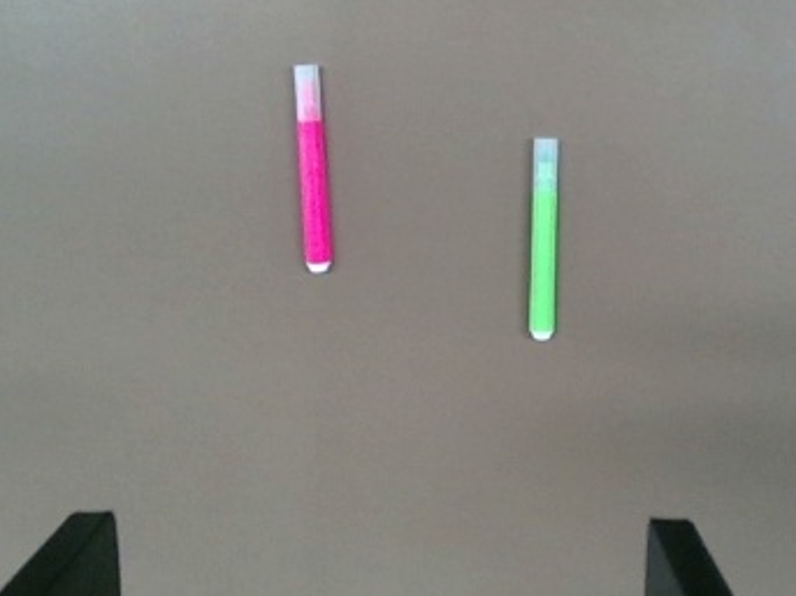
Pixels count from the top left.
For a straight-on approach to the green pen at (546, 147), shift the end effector 7.6 cm right and 5.4 cm up.
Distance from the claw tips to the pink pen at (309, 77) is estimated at 44.0 cm.
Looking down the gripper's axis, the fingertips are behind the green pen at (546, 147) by 42.4 cm.
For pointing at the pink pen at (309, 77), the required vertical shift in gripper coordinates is up.
